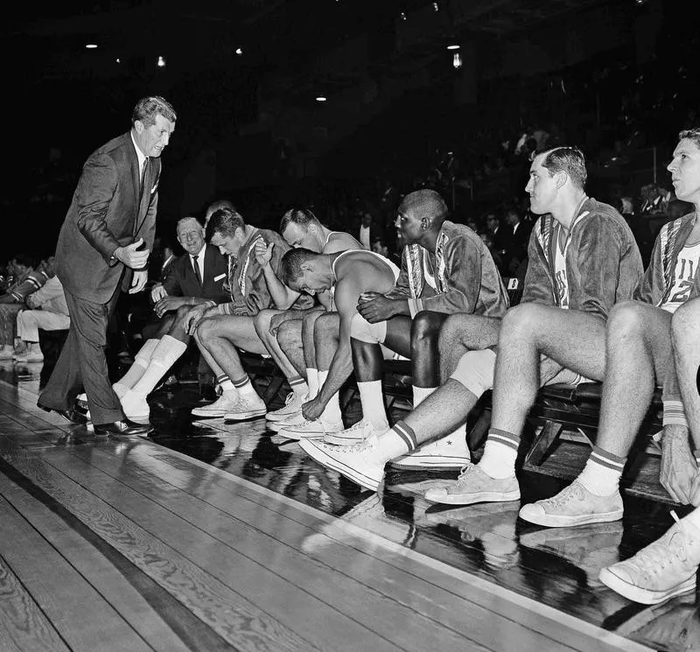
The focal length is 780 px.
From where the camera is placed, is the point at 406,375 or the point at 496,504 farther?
the point at 406,375

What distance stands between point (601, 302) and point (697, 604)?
92 cm

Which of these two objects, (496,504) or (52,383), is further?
(52,383)

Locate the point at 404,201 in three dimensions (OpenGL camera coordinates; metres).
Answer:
(0.20, 0.45, -2.83)

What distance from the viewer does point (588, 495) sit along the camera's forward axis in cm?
181

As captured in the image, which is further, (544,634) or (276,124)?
(276,124)

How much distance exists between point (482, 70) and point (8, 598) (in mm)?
12584

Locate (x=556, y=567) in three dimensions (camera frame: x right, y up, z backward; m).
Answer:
(0.40, -0.47, -1.54)

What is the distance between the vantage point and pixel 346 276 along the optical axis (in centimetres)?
299

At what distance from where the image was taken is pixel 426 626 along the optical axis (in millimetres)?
1229

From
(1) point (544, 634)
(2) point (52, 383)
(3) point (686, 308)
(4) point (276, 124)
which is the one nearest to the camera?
(1) point (544, 634)

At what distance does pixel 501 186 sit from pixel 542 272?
7.93 meters

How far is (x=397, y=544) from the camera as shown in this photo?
5.52 ft

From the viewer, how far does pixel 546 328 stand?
6.44ft

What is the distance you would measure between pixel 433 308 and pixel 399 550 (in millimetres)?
1178

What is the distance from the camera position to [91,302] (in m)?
3.20

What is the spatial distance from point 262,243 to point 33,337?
412cm

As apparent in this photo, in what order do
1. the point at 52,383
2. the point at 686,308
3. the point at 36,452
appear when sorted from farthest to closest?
the point at 52,383
the point at 36,452
the point at 686,308

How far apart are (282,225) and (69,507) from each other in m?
1.97

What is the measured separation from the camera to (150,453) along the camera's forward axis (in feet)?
9.25

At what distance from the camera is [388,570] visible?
1514mm

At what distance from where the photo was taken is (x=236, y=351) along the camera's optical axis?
3.99 metres

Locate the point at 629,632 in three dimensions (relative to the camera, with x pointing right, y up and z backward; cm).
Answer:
(43, -47, -121)
